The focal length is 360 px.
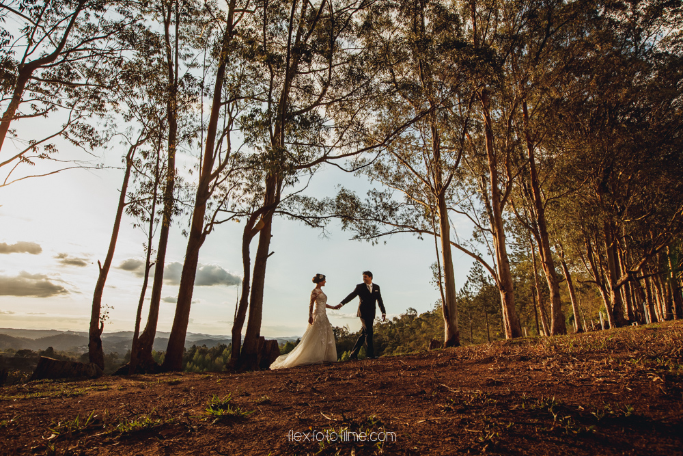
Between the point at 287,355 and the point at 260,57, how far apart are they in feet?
29.4

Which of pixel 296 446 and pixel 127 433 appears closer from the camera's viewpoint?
pixel 296 446

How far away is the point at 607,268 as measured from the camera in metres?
18.2

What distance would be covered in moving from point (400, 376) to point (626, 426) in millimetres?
3149

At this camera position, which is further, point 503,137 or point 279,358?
point 503,137

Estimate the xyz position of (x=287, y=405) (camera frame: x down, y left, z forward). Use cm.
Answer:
(211, 65, 429)

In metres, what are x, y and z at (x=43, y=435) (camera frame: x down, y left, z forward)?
(2.13, 3.06, 3.70)

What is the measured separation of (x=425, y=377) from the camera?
5.41 metres

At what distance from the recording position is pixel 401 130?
504 inches

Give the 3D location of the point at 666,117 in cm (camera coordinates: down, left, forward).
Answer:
(-472, -1396, 1542)

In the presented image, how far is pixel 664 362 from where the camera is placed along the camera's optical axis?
455cm

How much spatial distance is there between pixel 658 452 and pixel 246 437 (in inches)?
129

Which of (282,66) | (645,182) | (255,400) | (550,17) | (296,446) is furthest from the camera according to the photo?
(645,182)

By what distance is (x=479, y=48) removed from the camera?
39.2 feet

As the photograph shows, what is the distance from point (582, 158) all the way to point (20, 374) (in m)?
24.2

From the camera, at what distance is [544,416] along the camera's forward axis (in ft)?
10.8

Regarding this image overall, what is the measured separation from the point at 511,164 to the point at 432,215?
5.39 meters

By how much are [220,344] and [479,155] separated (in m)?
46.5

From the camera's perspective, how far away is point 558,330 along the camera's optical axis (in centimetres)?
1216

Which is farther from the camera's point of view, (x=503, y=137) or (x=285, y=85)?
(x=503, y=137)

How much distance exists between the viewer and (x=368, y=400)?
429cm

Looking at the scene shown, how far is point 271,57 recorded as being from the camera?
434 inches

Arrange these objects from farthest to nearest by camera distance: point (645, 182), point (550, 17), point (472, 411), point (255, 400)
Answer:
point (645, 182) → point (550, 17) → point (255, 400) → point (472, 411)
